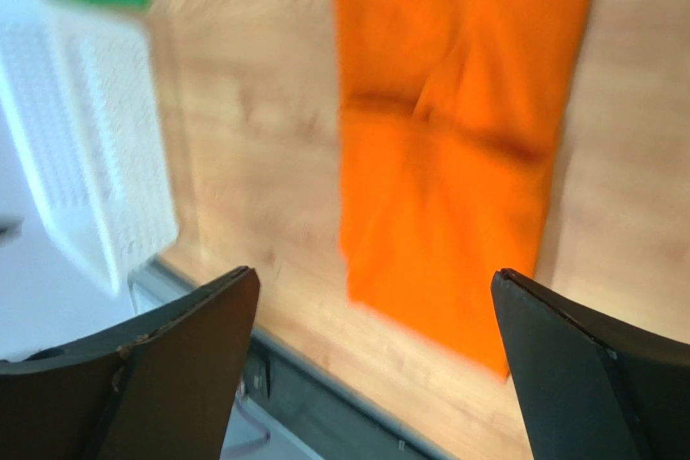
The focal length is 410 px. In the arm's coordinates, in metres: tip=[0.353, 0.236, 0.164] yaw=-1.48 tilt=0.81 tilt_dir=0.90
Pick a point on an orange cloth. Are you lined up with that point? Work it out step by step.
Orange cloth: at (458, 64)
Going straight down, the gripper lands at: (511, 192)
Gap right in the image ≈ -0.040 m
Gap up in the image ≈ 0.074 m
Image right, in the arm's axes = (cos(yaw), sin(yaw)) = (cos(-1.48), sin(-1.48)) = (0.091, -0.996)
Image up, in the arm's axes = (-sin(yaw), cos(yaw)) = (0.996, 0.091)
Move = gap right · image right + gap up · image up = -0.040 · (0.091, -0.996) + 0.074 · (0.996, 0.091) = (0.070, 0.047) m
New position = tip + move = (0.353, 0.236) + (0.070, 0.047) = (0.423, 0.283) m
Length of the move = √(0.070² + 0.047²) = 0.084 m
Lined up (within 0.02 m)? 0.084 ≥ 0.02, so no
